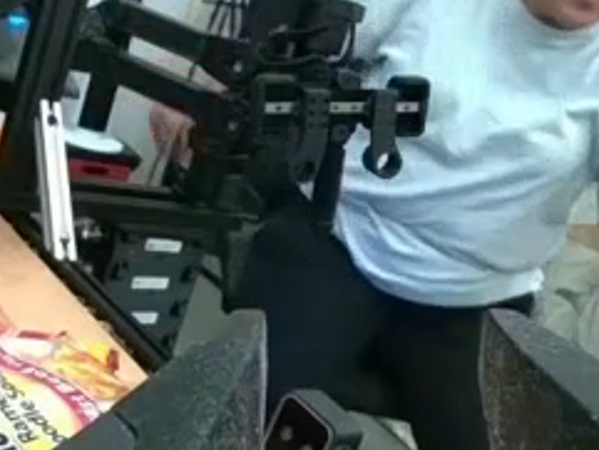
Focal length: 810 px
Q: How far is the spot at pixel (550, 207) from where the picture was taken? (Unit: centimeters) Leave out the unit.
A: 85.7
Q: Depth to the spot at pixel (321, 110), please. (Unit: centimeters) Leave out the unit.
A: 69.6
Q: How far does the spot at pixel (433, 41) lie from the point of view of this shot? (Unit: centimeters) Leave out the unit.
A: 81.9
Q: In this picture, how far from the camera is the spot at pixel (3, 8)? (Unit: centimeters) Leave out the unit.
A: 68.6
